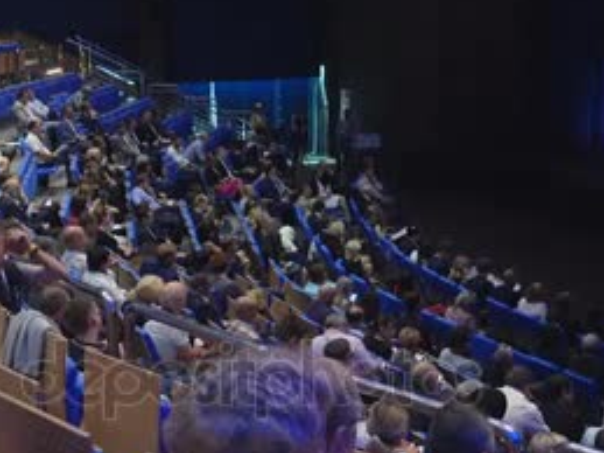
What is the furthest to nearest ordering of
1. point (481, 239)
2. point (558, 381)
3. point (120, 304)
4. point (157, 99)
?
point (157, 99) > point (481, 239) > point (558, 381) > point (120, 304)

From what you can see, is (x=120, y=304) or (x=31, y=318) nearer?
(x=31, y=318)

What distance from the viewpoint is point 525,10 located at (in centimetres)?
1629

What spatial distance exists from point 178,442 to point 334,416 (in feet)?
1.72

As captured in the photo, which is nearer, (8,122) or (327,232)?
(327,232)

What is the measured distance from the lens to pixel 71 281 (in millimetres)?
4558

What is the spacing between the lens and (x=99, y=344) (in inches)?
162

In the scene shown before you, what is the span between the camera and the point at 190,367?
3.98 meters

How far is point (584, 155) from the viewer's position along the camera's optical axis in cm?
1541

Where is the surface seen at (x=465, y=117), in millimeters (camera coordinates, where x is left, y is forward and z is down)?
(-2246, 16215, -1494)

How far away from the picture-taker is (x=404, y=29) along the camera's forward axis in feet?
54.0

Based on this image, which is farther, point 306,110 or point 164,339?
point 306,110

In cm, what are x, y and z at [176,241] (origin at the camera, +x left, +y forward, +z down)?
(92, 848, 11)

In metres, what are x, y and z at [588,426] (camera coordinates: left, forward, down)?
(-1.49, 6.14, 1.04)

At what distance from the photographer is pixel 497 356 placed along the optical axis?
597cm

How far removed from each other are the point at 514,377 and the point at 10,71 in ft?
38.3

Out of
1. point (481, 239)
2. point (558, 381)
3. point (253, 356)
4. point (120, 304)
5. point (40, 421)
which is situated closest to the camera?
point (253, 356)

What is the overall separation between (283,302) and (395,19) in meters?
10.2

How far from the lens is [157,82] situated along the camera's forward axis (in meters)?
18.8

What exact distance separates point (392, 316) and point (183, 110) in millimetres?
10450

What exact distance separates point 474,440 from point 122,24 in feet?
56.1

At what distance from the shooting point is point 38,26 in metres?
18.7

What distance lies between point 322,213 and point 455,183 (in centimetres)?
506
